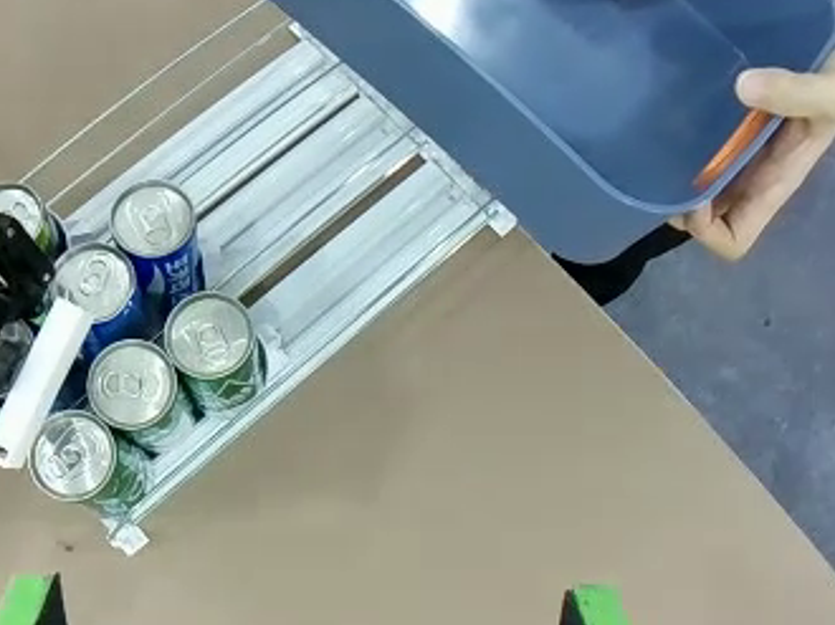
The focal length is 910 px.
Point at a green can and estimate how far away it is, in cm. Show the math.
Pixel: (211, 340)
Edges: (180, 368), (255, 331)
Apparent span = √((255 − 180)² + (368 − 331)²) = 84 px
Real span ≈ 4.7 cm
Distance = focal length × real span / apparent span = 910 × 4.7 / 84 = 50.9 cm
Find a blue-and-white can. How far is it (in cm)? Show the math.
Pixel: (155, 218)
Edges: (131, 261), (196, 226)
Apparent span = √((196 − 131)² + (261 − 226)²) = 74 px
Real span ≈ 4.4 cm
Distance = focal length × real span / apparent span = 910 × 4.4 / 74 = 54.1 cm
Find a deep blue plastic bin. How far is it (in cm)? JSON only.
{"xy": [588, 105], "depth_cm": 47.0}
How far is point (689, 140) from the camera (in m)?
0.46
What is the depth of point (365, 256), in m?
0.67
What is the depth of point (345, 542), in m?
0.63
